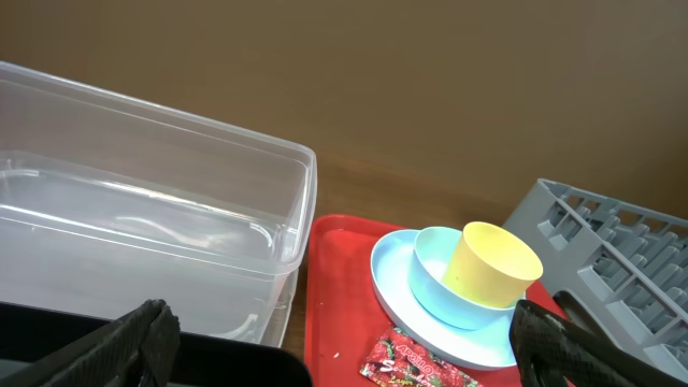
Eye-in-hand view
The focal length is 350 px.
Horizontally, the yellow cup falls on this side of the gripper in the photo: right
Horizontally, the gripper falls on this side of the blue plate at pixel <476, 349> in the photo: left
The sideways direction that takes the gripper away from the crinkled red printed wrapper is left.
